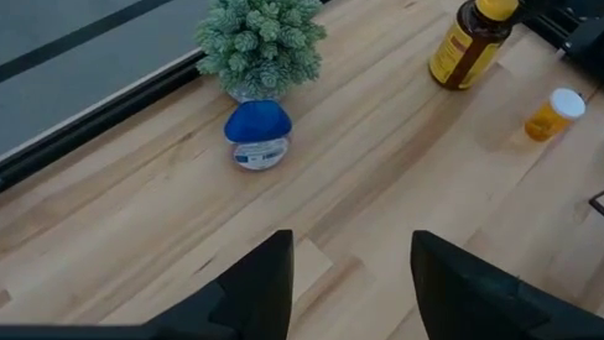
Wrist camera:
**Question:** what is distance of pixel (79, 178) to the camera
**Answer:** 17.8 in.

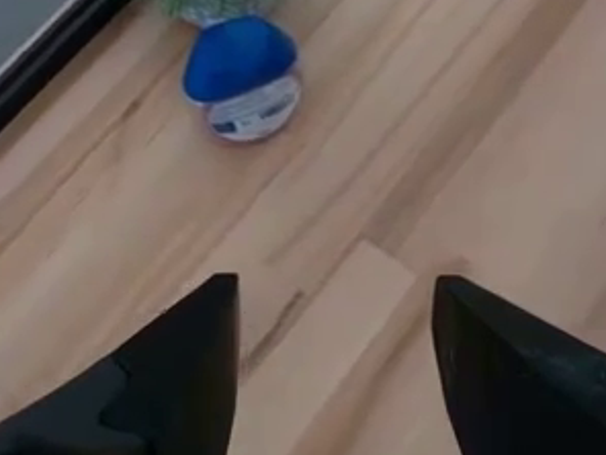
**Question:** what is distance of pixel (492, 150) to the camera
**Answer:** 17.3 in.

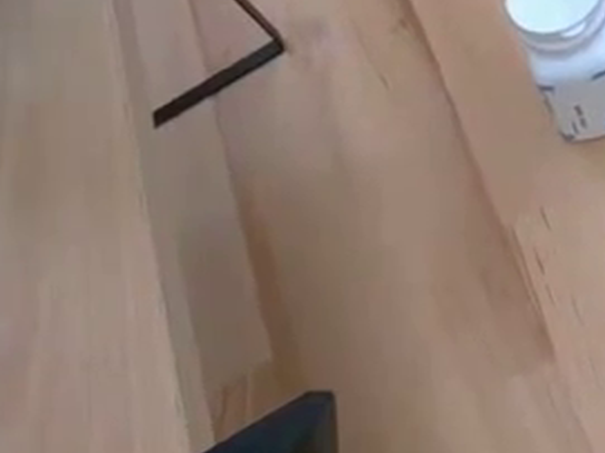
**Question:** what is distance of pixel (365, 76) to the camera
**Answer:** 16.5 in.

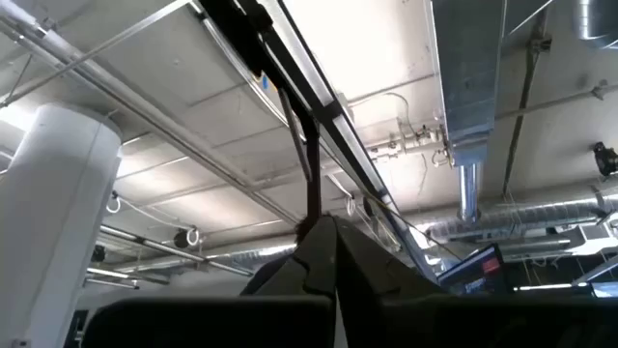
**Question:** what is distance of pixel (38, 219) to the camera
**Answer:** 54.8 in.

